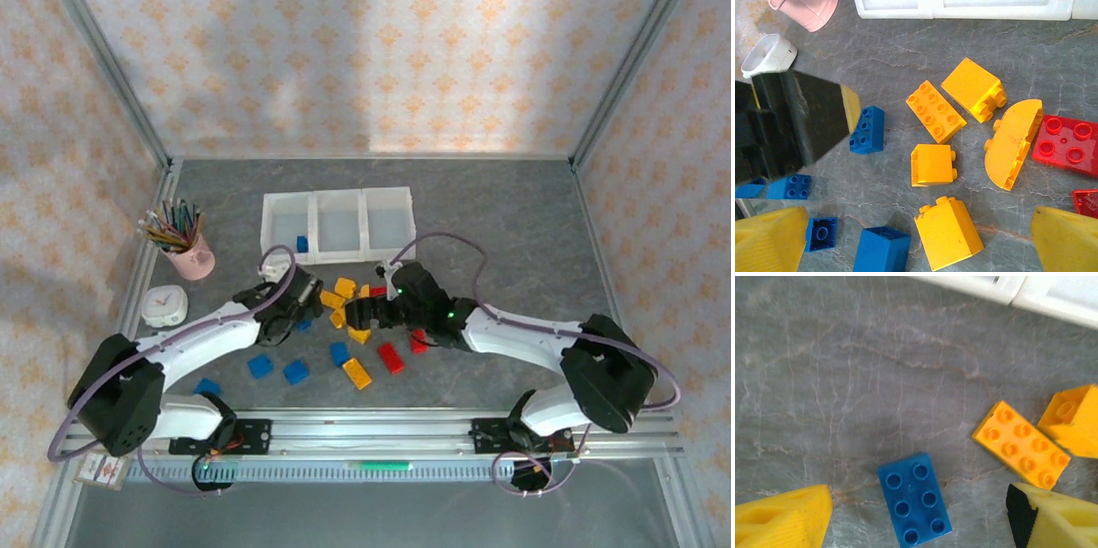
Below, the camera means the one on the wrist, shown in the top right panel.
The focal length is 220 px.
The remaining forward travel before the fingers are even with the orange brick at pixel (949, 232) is 1.5 in.
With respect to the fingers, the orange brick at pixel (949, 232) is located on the right.
